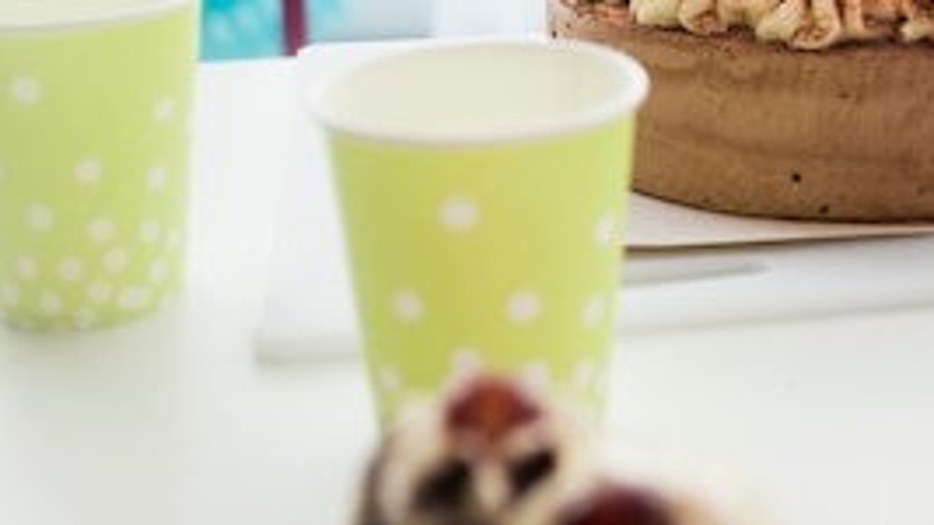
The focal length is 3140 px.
What gripper opening do I need for the green polka dot cup at pixel (484,208) (centimetres)? -> 7.4
Between the cake with candles at pixel (897,36) and the green polka dot cup at pixel (484,208), which is at greater depth? -> cake with candles
